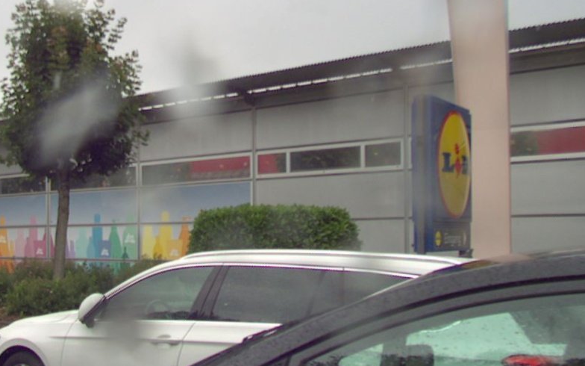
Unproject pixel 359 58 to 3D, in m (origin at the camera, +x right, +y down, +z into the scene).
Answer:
(1.27, -2.47, 16.17)

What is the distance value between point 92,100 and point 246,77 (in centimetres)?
416

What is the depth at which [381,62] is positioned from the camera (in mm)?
16716

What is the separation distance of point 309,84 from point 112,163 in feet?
17.1

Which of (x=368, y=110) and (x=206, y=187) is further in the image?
(x=206, y=187)

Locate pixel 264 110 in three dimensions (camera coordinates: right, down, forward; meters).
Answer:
(-0.73, -1.70, 18.46)

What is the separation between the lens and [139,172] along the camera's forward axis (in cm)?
2034

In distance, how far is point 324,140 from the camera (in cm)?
1766

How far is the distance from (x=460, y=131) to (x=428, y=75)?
7.22m

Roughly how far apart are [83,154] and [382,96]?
6677 mm

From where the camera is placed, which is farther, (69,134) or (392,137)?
(392,137)

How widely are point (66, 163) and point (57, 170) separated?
236mm

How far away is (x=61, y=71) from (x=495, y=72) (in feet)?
26.4

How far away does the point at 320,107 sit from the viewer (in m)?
17.8

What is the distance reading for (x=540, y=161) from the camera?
15.5 m

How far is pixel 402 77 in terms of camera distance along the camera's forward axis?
16765 mm

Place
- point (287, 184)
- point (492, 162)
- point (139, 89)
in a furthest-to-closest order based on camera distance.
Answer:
point (287, 184) > point (139, 89) > point (492, 162)

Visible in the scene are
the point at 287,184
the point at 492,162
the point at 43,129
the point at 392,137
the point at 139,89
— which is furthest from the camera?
the point at 287,184

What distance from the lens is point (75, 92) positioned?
13.0 m

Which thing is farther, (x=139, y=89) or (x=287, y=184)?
(x=287, y=184)

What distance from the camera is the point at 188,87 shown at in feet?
58.1

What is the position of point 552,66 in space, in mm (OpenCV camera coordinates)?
(4682, -2087, 15490)

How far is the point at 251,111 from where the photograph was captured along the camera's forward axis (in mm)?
18620
